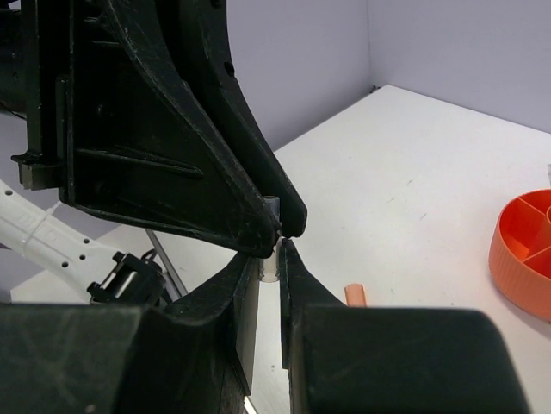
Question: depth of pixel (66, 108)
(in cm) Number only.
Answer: 12.1

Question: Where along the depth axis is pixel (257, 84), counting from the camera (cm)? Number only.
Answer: 75.1

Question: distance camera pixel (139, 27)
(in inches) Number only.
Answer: 4.4

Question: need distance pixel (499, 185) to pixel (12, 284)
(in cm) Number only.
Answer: 91.7

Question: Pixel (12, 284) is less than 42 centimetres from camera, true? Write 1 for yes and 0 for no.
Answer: 0

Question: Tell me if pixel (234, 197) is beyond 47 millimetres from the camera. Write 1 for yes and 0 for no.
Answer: 1

